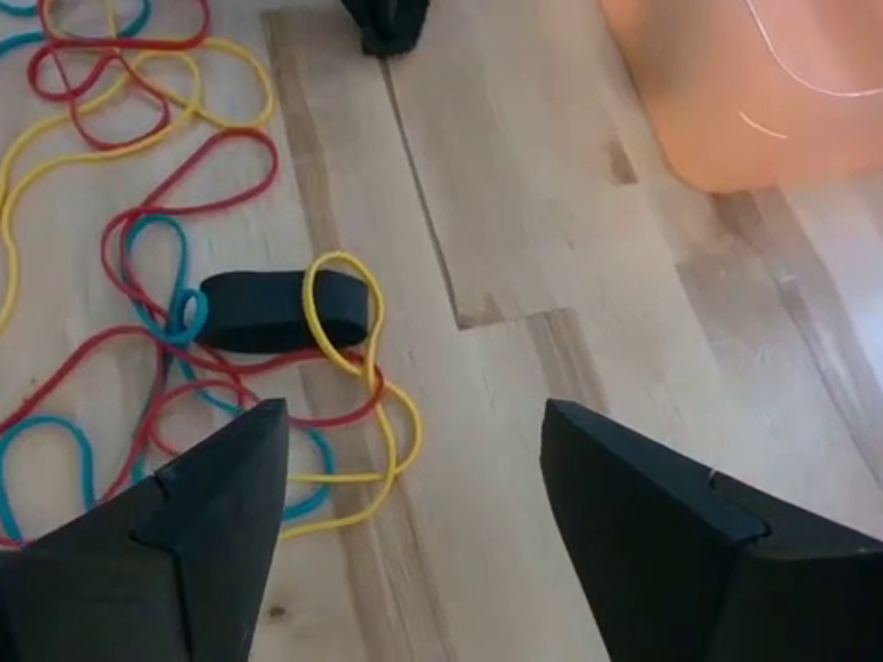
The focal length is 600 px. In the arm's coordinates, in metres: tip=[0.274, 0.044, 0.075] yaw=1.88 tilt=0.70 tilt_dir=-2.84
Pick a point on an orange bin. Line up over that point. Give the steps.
Orange bin: at (801, 91)
Spot straight below the gripper: (403, 477)
Offset right in the image: about 0.115 m
Offset up in the image: about 0.105 m
Image right, in the arm's axes = (cos(yaw), sin(yaw)) = (cos(1.88), sin(1.88)) = (-0.304, 0.953)
Image up, in the arm's axes = (-sin(yaw), cos(yaw)) = (-0.953, -0.304)
Move = offset right * image right + offset up * image up = 0.115 * (-0.304, 0.953) + 0.105 * (-0.953, -0.304) = (-0.135, 0.078) m
Target = tip + move = (0.274, 0.044) + (-0.135, 0.078) = (0.139, 0.122) m
Distance to move = sqrt((-0.135)^2 + 0.078^2) = 0.156 m
Already lined up (within 0.02 m)? 0.156 >= 0.02, so no
